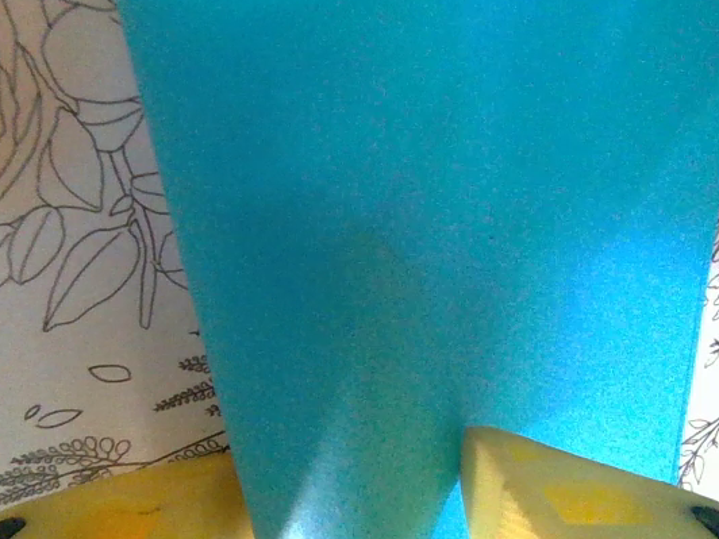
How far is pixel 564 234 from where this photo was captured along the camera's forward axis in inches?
3.36

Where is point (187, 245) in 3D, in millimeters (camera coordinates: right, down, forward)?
(-23, -3, 70)

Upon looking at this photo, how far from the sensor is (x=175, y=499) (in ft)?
0.223

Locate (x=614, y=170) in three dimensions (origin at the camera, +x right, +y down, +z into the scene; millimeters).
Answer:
(40, -16, 84)

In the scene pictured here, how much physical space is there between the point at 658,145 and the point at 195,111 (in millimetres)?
71

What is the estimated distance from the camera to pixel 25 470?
0.250 ft

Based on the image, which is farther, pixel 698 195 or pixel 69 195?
pixel 698 195

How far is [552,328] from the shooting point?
0.091 m

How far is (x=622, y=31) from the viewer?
7.6cm

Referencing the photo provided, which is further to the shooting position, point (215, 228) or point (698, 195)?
point (698, 195)

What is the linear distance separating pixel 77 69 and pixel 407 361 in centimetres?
6.1

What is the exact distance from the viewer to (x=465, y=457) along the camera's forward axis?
8.8 centimetres

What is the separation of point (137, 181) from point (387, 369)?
1.81 inches

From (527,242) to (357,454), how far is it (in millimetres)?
44

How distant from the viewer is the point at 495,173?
7.8 cm

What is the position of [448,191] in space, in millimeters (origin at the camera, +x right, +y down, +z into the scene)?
(13, -11, 77)

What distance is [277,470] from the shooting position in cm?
8.4

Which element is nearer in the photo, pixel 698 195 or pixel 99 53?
pixel 99 53

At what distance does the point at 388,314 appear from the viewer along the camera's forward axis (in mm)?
81
